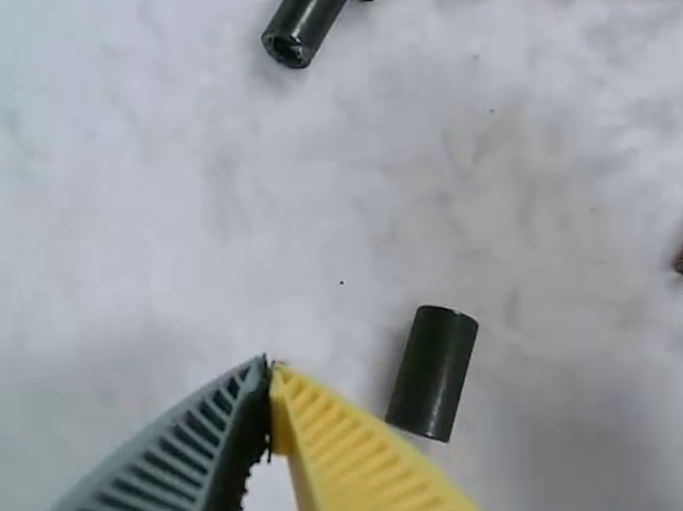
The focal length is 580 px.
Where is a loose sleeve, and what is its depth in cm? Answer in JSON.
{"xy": [434, 372], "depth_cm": 15.4}
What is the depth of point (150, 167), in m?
0.18
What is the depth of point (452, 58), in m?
0.19
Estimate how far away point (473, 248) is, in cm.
17.7
